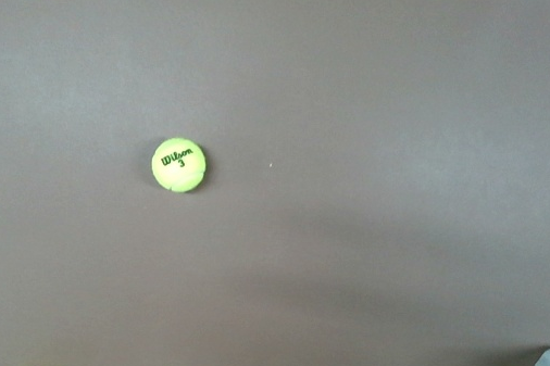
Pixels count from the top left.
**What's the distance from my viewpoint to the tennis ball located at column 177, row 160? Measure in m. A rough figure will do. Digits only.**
0.52

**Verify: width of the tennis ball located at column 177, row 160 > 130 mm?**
no

